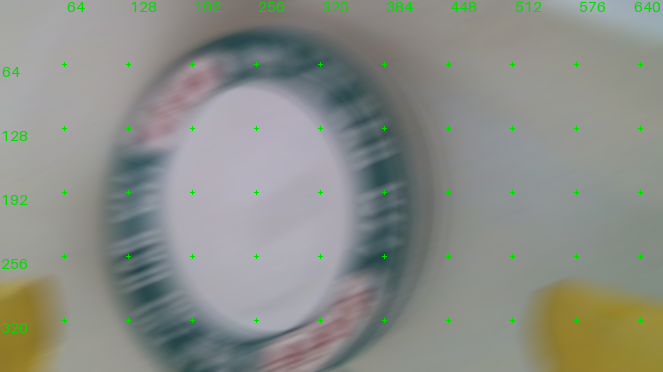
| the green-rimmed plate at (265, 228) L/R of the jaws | left |
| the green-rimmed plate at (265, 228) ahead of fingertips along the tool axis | 139 mm |
